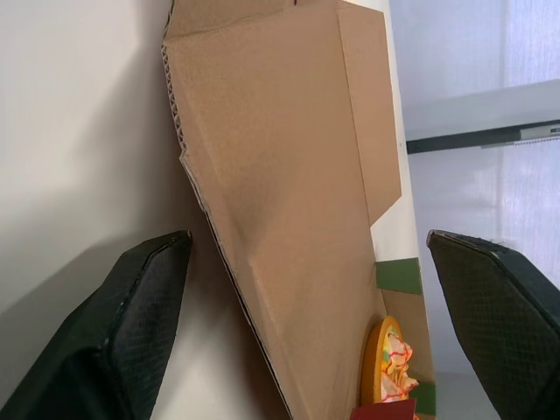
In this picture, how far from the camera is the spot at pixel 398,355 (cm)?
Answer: 31.6 cm
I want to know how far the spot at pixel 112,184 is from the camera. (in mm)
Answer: 86 mm
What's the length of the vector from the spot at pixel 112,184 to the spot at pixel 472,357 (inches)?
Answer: 3.8 in
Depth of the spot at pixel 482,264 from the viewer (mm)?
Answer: 75 mm
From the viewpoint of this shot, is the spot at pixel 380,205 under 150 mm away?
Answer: Nope
